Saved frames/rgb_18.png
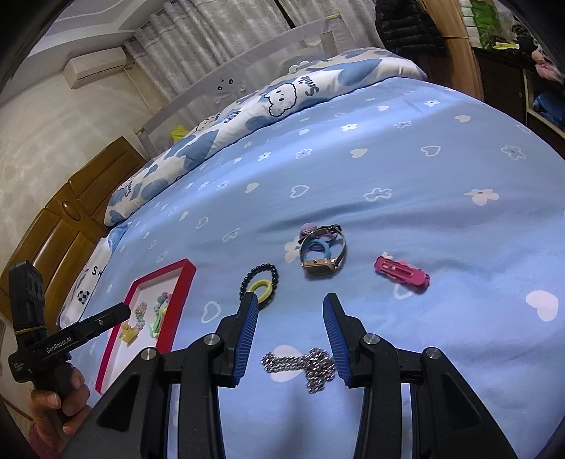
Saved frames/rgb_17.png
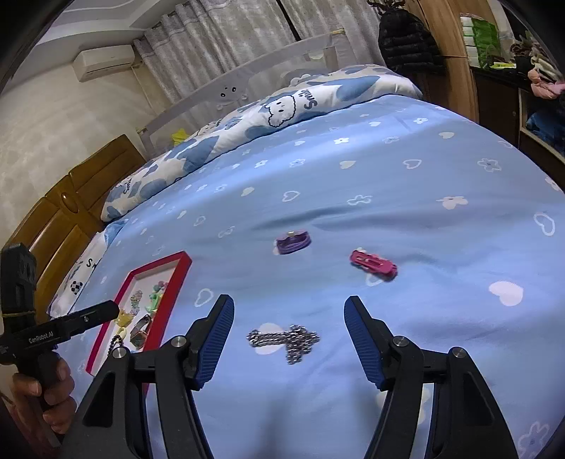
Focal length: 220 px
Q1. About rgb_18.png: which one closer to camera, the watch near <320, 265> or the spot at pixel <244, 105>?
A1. the watch near <320, 265>

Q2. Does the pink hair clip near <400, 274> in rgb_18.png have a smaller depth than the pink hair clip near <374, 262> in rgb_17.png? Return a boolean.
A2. true

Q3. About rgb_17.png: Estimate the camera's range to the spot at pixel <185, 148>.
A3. 105.7 centimeters

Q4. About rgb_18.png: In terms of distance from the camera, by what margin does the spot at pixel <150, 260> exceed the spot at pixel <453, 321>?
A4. 39.1 centimeters

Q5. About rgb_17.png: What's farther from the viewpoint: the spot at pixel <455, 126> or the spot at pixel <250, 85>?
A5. the spot at pixel <250, 85>

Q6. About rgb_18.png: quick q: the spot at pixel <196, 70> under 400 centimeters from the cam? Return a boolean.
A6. true

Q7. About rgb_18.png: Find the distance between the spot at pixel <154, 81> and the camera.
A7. 156.2 centimeters

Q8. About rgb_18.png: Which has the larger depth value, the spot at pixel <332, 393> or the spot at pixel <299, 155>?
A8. the spot at pixel <299, 155>

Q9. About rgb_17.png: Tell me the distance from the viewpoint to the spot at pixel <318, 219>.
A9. 32.8 centimeters

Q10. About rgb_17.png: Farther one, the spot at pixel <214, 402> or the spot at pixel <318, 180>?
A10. the spot at pixel <318, 180>

